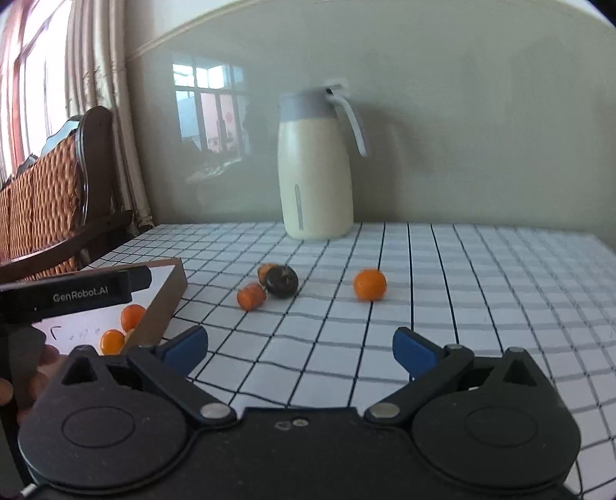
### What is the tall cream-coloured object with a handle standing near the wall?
It is a jug or vacuum flask with a grey top.

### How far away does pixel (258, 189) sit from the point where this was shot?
roughly 652mm

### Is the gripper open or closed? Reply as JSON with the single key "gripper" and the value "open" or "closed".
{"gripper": "open"}

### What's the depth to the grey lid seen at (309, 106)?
roughly 420mm

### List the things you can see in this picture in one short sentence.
There is a black gripper with blue pads, a tiled table, a jug, several small round orange fruits, a dark round item, an open box holding orange fruits, a wooden-framed woven seat, a curtain, a window and part of a person's hand.

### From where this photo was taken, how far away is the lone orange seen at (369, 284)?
roughly 315mm

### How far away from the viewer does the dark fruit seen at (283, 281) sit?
roughly 343mm

